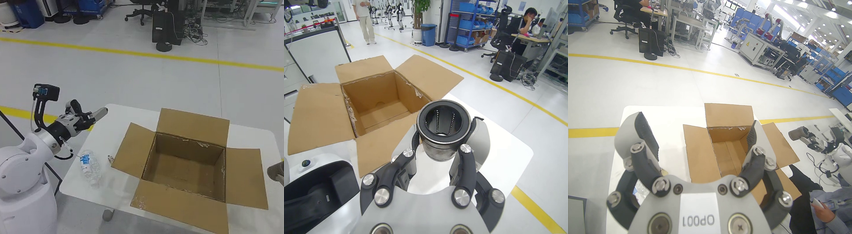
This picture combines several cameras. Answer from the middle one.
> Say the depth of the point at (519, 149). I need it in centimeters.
41.6 cm
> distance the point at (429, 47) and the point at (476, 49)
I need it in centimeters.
162.8 cm
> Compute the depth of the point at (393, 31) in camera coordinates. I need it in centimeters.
426.9 cm
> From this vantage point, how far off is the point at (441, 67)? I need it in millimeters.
402 mm
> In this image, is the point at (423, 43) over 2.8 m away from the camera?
yes
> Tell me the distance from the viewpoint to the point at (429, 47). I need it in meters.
3.413 m
